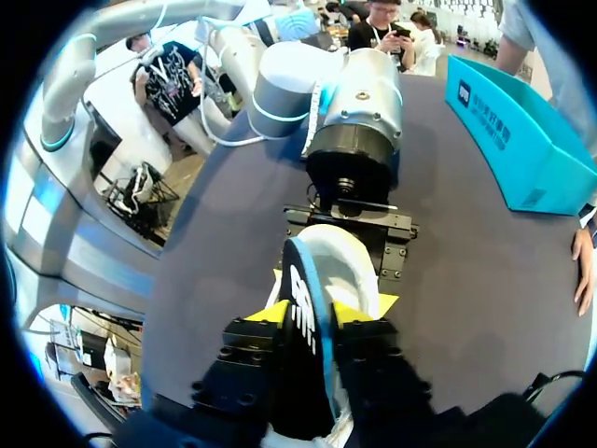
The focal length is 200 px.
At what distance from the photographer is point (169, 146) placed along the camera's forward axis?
87.99 inches

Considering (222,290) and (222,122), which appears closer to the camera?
(222,290)

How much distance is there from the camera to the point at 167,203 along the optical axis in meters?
1.83

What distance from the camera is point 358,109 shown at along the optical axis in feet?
0.57

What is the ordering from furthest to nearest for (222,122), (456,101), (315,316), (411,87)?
1. (222,122)
2. (411,87)
3. (456,101)
4. (315,316)

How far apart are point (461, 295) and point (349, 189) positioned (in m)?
0.18

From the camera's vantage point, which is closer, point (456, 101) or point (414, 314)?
point (414, 314)

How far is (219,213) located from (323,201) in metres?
0.23

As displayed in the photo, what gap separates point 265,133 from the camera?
0.30 m

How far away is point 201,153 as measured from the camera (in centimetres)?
138.4

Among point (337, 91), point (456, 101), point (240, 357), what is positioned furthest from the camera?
point (456, 101)

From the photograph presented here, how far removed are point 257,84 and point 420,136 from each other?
0.966 feet

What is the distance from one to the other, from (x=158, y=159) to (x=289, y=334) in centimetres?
328.2

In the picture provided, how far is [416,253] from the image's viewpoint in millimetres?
209

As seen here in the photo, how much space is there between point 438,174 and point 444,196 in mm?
45

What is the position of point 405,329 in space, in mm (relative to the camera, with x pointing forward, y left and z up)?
(173, -100, -106)

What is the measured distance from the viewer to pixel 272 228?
0.917 feet

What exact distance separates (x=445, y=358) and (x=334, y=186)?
0.708 feet

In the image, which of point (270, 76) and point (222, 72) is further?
point (222, 72)

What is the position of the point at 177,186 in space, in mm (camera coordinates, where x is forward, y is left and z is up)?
(1958, 1641, 531)

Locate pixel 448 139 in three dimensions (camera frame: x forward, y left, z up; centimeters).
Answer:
(28.0, -26.2, 17.3)

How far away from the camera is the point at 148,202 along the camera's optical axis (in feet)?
5.53

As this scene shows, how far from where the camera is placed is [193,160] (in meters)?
2.15
